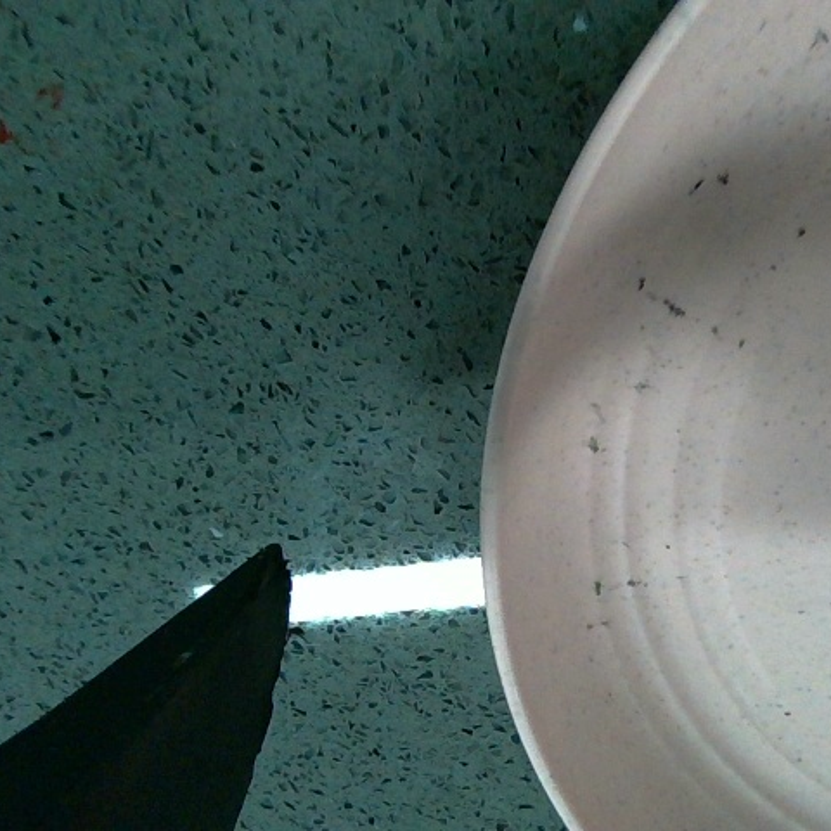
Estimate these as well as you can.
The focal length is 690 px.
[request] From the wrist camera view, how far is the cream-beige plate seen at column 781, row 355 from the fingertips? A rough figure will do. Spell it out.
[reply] two inches
